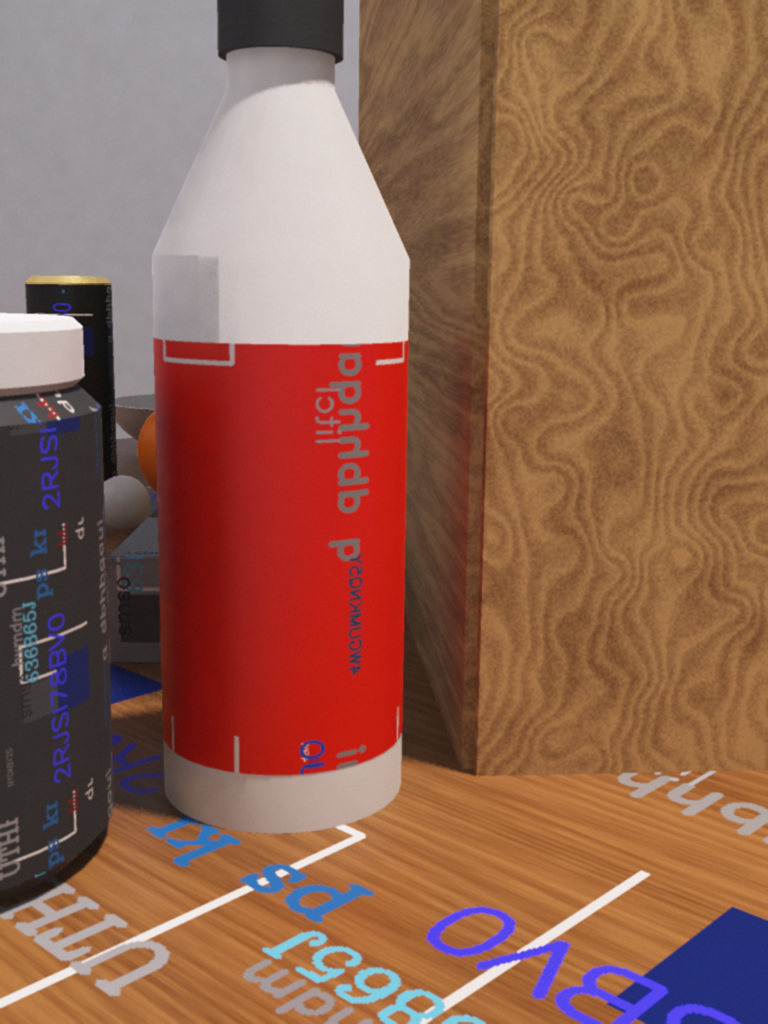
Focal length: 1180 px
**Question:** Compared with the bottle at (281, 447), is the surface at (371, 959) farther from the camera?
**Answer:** Nope.

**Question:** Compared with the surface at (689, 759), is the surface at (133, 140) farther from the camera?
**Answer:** Yep.

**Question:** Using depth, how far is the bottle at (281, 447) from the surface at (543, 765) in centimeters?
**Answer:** 12.0 cm.

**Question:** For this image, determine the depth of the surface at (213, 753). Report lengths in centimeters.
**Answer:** 28.7 cm.

